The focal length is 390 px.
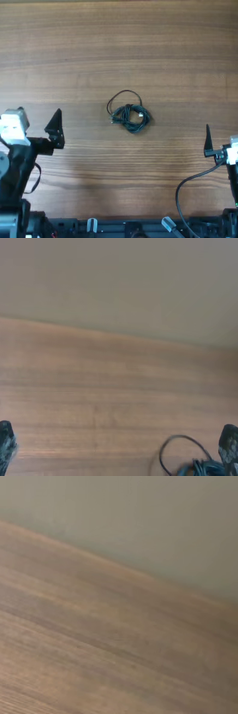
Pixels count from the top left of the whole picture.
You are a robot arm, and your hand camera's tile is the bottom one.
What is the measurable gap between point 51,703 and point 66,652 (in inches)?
2.93

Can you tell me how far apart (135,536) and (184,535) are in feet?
0.26

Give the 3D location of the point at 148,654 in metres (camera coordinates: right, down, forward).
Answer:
(0.034, 0.067, 0.442)

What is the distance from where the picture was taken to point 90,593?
52.3cm

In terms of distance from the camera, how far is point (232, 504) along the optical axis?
571 mm

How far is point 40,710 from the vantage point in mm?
331

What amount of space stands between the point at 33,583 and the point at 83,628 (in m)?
0.10

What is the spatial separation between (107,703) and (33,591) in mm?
188

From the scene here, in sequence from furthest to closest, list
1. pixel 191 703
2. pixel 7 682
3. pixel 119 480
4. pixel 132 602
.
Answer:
1. pixel 119 480
2. pixel 132 602
3. pixel 191 703
4. pixel 7 682

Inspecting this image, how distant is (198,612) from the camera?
567 millimetres

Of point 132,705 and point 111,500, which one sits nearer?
point 132,705

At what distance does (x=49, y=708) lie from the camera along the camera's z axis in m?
0.34

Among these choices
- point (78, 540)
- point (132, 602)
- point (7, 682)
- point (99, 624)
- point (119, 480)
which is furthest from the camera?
point (78, 540)

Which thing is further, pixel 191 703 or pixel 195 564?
pixel 195 564

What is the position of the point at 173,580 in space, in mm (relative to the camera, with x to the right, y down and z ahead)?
(91, -25, 639)

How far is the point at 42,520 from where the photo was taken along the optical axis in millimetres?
639

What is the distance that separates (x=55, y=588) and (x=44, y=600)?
3.5 cm

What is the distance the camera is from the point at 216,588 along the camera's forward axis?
63.5cm

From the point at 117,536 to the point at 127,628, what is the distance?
0.663 feet

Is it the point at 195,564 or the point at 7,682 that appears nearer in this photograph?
the point at 7,682

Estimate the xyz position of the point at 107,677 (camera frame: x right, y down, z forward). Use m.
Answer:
(-0.010, 0.081, 0.391)

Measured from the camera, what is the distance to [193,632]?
51.2 centimetres

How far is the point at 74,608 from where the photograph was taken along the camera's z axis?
18.91 inches
